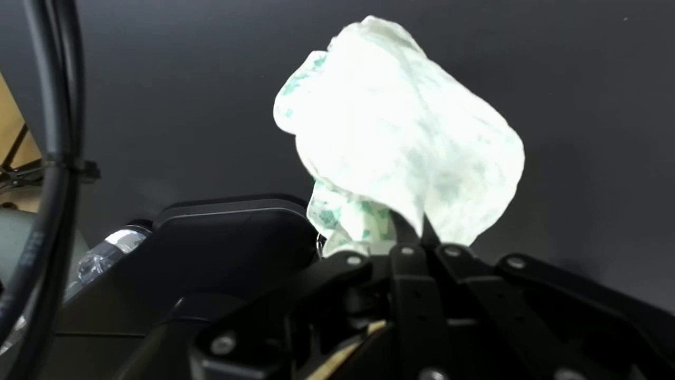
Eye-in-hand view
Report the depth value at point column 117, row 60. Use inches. Roughly 18.7 in.
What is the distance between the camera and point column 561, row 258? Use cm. I'd say 45.8 cm.
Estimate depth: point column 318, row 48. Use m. 0.417 m or so.
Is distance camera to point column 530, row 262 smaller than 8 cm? No.
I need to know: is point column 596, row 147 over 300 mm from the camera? Yes.
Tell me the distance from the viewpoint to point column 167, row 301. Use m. The depth is 0.364 m.
